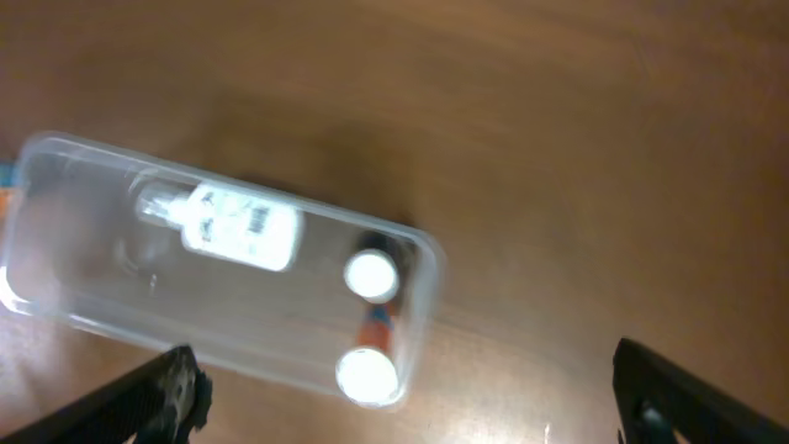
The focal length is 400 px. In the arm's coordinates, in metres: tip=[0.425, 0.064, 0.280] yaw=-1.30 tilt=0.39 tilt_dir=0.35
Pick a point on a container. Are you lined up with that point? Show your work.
Container: at (132, 260)
Going straight down, the gripper lands at: (402, 244)
Gap right in the picture ~ -0.271 m
Gap up in the picture ~ -0.019 m
Picture right, in the arm's axes = (cos(yaw), sin(yaw)) = (cos(-1.30), sin(-1.30)) = (0.267, -0.964)
Picture up, in the arm's axes = (-sin(yaw), cos(yaw)) = (0.964, 0.267)
Move = gap right * picture right + gap up * picture up = -0.271 * (0.267, -0.964) + (-0.019) * (0.964, 0.267) = (-0.091, 0.256) m
Goal = tip + move = (0.425, 0.064) + (-0.091, 0.256) = (0.334, 0.320) m
Length of the move = sqrt((-0.091)**2 + 0.256**2) = 0.272 m
Lined up (within 0.02 m)? 0.272 >= 0.02, so no
